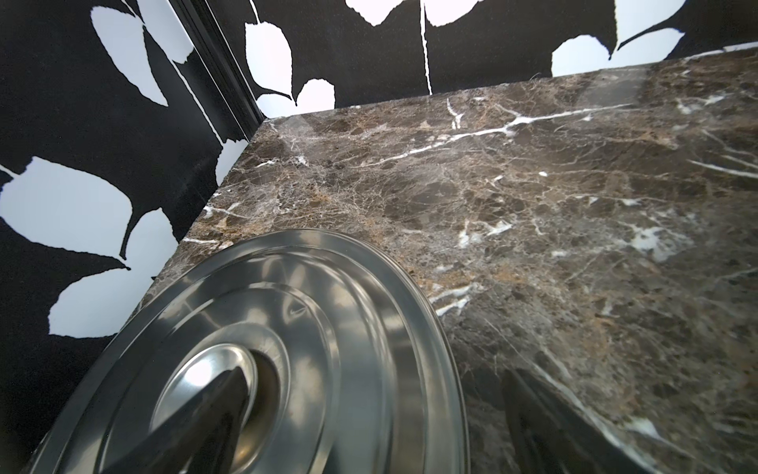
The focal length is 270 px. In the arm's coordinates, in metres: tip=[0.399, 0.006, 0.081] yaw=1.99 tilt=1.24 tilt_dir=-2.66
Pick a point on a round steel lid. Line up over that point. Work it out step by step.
Round steel lid: at (301, 308)
Where the gripper would land: (395, 419)
Gap right in the picture: about -0.065 m
Gap up in the picture: about 0.066 m
Picture right, in the arm's axes = (cos(yaw), sin(yaw)) = (cos(1.99), sin(1.99)) = (-0.407, 0.913)
Picture up, in the arm's axes = (-sin(yaw), cos(yaw)) = (-0.913, -0.407)
Move = gap right * picture right + gap up * picture up = -0.065 * (-0.407, 0.913) + 0.066 * (-0.913, -0.407) = (-0.034, -0.086) m
New position = tip + move = (0.399, 0.006) + (-0.034, -0.086) = (0.365, -0.080) m
Distance to move = sqrt((-0.034)^2 + (-0.086)^2) = 0.092 m
Lined up before moving (within 0.02 m)? 0.092 >= 0.02, so no
